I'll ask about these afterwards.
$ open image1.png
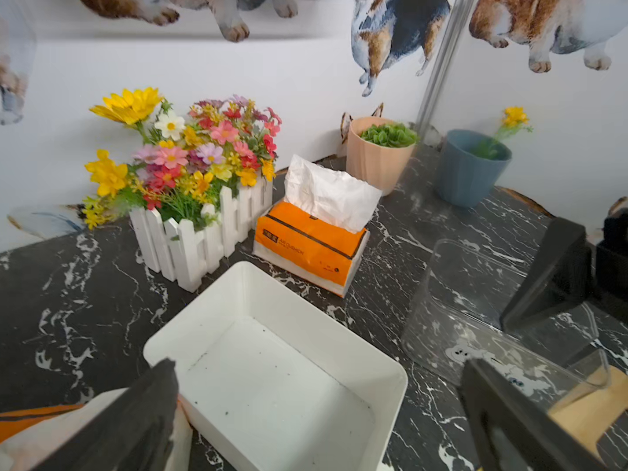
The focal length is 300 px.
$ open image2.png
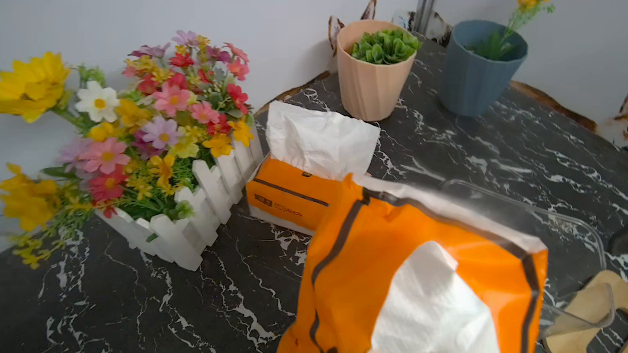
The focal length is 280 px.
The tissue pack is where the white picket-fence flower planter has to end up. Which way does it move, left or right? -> Right.
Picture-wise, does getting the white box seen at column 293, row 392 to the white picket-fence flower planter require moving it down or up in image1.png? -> Up.
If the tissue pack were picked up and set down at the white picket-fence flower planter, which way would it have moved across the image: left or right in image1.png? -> Left.
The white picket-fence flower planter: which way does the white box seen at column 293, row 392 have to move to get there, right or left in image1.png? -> Left.
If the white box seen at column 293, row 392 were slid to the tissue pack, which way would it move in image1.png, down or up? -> Up.
